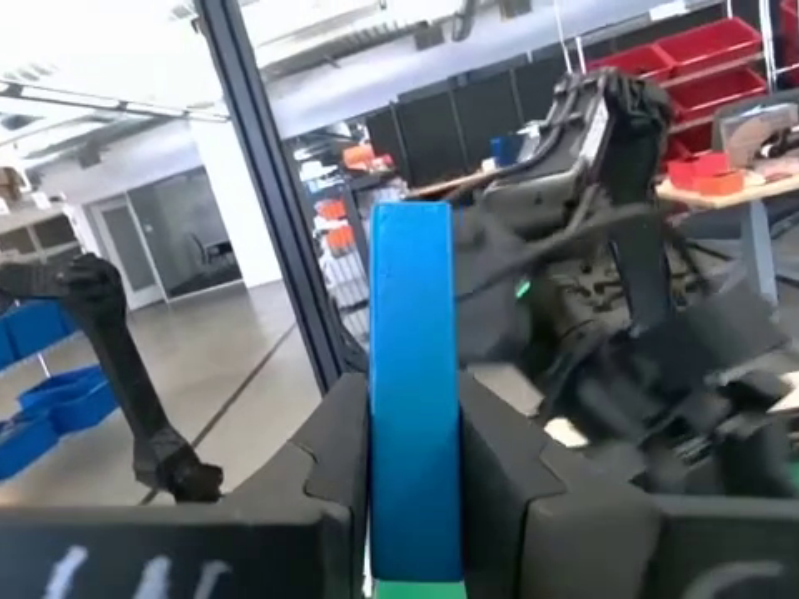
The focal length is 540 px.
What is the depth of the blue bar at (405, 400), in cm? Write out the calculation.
Real size ≈ 1.4 cm
Opposite edges: (370, 402), (458, 399)
Size in the image = √((458 − 370)² + (402 − 399)²) = 88 px
Distance from the camera = focal length × real size ÷ size in the image = 540 × 1.4 ÷ 88 = 8.6 cm
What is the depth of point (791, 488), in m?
0.252
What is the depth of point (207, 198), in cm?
530.3
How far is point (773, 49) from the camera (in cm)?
324.6
